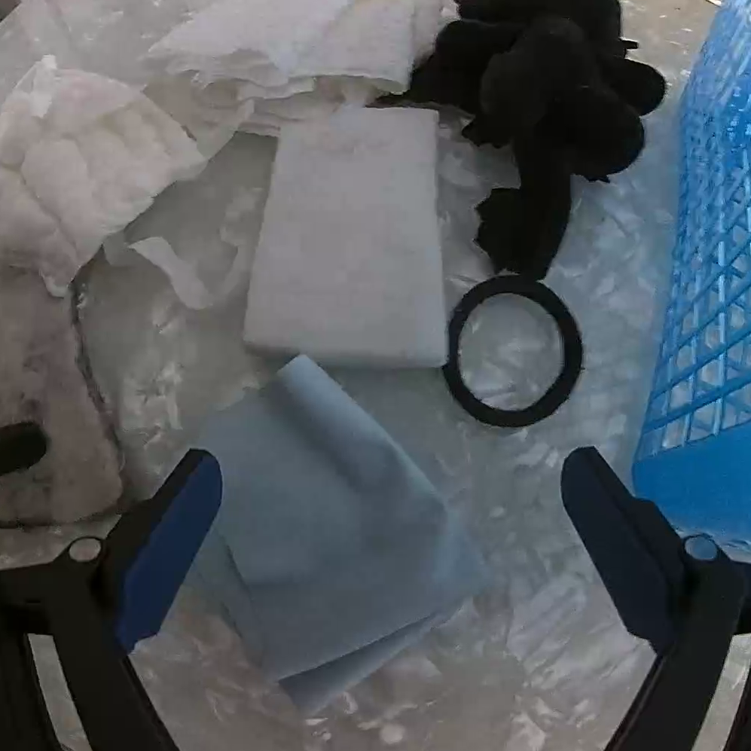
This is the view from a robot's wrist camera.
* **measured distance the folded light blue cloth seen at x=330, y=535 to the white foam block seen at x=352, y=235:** 10.5 centimetres
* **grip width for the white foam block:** 6.9 centimetres
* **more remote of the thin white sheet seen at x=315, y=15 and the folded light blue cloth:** The thin white sheet
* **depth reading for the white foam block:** 16.8 centimetres
